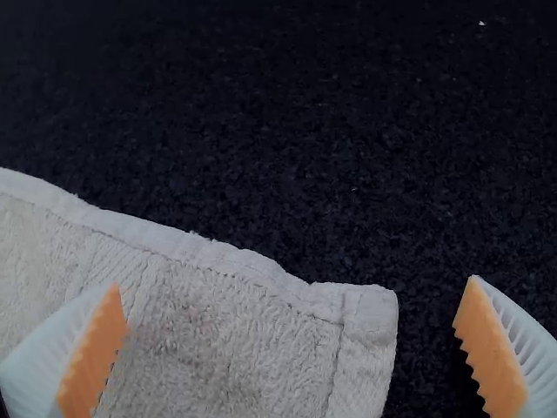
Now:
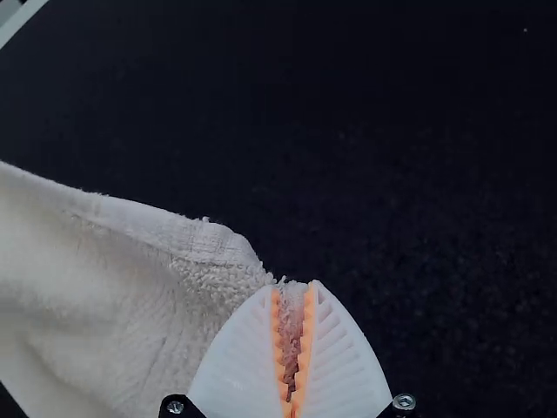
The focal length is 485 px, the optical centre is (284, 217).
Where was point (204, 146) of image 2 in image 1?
out of view
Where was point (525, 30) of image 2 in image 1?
[485, 24]
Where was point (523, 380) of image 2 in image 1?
out of view
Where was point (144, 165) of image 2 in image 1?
out of view
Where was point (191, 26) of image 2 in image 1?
out of view
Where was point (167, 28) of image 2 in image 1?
out of view
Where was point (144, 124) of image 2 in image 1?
out of view
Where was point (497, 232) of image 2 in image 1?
out of view
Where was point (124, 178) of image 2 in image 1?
out of view
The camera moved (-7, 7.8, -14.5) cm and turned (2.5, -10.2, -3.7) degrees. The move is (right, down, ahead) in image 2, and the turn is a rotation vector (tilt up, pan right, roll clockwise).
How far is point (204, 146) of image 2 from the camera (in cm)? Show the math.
Same point in image 1: out of view, so can't triangulate
Depth by eye ≈ 30.9 cm
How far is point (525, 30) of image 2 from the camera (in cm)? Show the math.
Same point in image 1: (485, 24)
Lens distortion: too large to triangulate
Depth by eye ≈ 29.3 cm
